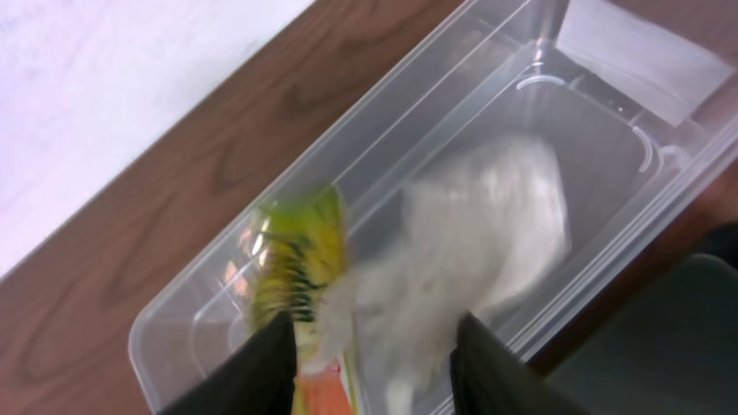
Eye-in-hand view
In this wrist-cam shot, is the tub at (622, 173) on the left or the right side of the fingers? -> Right
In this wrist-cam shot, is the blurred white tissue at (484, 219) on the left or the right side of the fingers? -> Right
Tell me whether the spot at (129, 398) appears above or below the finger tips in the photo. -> Below
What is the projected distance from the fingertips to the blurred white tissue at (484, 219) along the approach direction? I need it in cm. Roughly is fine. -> About 12 cm
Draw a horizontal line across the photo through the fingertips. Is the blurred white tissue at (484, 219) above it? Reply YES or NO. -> YES
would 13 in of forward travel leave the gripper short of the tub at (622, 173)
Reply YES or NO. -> NO
